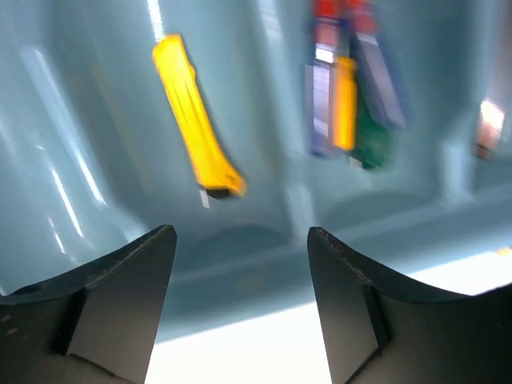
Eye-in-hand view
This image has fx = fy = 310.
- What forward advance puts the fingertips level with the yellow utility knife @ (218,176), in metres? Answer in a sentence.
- For the fingertips to be even with the yellow utility knife @ (218,176), the arm must advance 0.082 metres.
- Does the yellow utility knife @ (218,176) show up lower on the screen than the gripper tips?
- No.
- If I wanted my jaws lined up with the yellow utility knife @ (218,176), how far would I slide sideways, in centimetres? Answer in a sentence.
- To be in line with the yellow utility knife @ (218,176), the fingertips should slide 2.2 centimetres to the left.
